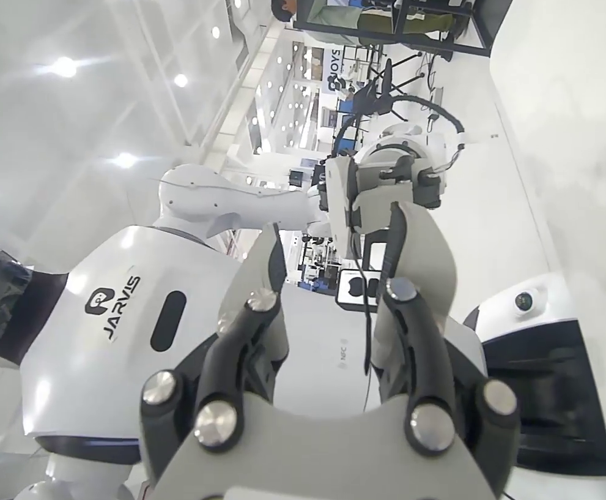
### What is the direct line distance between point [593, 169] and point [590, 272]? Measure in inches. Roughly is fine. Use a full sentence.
The estimated distance from point [590, 272] to point [593, 169] is 4 in.

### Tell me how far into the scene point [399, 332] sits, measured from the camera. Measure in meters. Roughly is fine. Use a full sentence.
Point [399, 332] lies at roughly 0.08 m from the camera.

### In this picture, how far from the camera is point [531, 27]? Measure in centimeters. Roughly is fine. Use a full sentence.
From the viewpoint of this photo, point [531, 27] is 32 cm away.

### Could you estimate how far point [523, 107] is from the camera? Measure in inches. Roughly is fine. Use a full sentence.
Measured from the camera, point [523, 107] is 13 in away.

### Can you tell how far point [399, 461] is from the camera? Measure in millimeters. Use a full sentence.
Point [399, 461] is at a depth of 55 mm.

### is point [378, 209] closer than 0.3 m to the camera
yes

